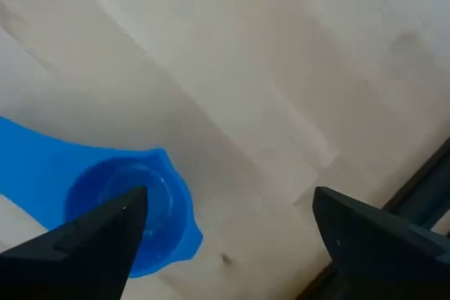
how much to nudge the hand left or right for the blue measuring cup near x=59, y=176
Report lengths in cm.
left by 8.2
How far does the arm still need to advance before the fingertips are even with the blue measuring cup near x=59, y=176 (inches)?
0.8
